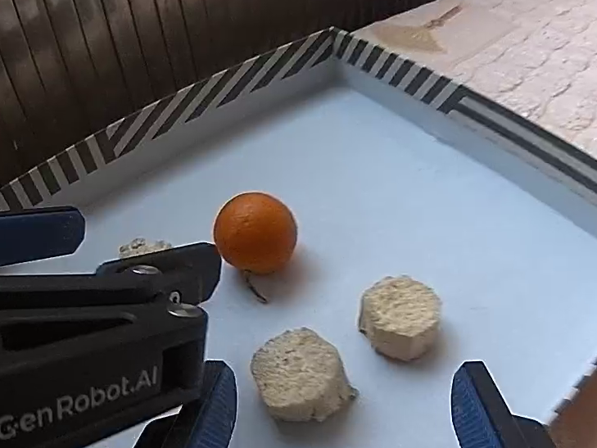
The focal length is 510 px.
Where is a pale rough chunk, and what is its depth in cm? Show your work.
Location: (297, 368)
Endpoints: (279, 335), (321, 419)
Size in the image = sqrt((321 - 279)^2 + (419 - 335)^2) = 94 px
True size: about 3.1 cm
Depth = focal length * true size / size in the image = 510 * 3.1 / 94 = 16.8 cm
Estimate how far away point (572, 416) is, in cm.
15.5
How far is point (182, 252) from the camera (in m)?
0.140
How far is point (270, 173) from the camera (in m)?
0.249
